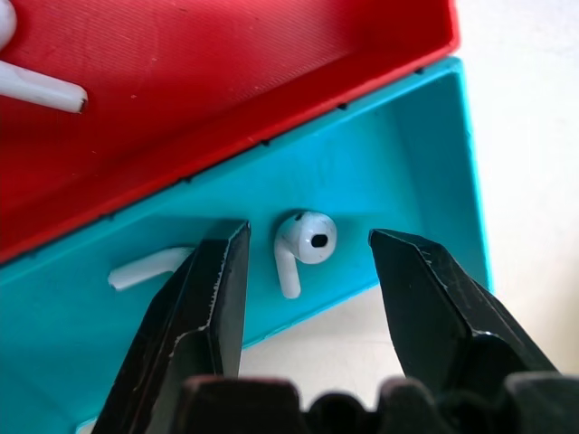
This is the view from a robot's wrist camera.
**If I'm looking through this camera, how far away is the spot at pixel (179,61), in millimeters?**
84 mm

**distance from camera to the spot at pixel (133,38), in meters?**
0.080 m

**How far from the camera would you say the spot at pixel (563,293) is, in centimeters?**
15.3 cm

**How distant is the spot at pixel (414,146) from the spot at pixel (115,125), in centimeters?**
7.7 cm

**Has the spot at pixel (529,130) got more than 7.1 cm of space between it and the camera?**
yes

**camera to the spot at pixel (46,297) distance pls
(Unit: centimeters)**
9.9 cm

